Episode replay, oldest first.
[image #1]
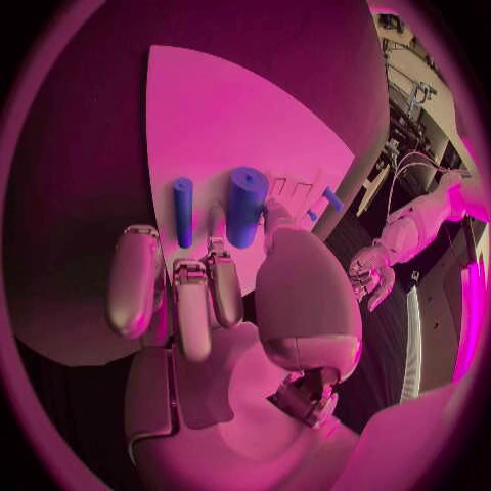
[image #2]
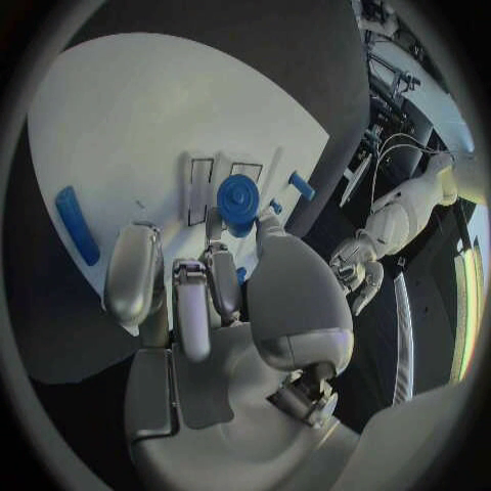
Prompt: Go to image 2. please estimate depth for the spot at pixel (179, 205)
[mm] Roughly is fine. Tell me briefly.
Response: It's roughly 121 mm from the lens.

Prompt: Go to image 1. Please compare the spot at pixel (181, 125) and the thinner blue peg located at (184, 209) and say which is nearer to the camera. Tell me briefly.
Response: The spot at pixel (181, 125), by the look of it.

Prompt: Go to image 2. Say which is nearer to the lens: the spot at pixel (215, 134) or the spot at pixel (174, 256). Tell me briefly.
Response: Should be the spot at pixel (215, 134).

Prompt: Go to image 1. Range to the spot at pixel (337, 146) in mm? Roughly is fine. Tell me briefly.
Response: 176 mm.

